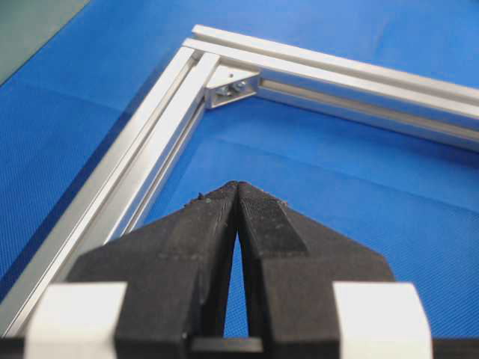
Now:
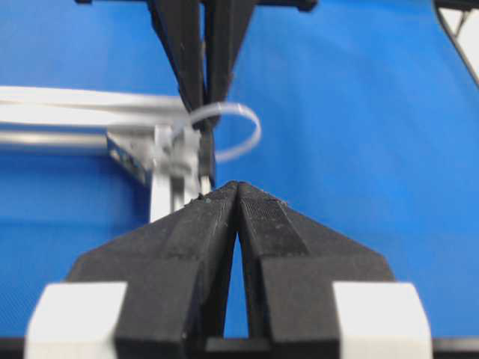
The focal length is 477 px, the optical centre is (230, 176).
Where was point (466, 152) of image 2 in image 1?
out of view
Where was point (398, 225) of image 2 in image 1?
out of view
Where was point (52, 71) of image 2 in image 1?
[431, 67]
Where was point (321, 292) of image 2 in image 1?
on the gripper
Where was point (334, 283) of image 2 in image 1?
on the gripper
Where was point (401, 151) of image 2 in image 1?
out of view
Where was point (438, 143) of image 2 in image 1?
out of view
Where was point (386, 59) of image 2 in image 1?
out of view
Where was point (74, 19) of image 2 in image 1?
[442, 22]
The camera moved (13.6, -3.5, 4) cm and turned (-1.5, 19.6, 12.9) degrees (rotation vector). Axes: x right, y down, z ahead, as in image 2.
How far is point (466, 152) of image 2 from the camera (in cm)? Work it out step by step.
Match in image 1: out of view, so can't triangulate
Estimated depth ≈ 37.1 cm
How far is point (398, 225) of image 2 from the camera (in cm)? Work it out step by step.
Match in image 1: out of view, so can't triangulate
Estimated depth ≈ 31.1 cm
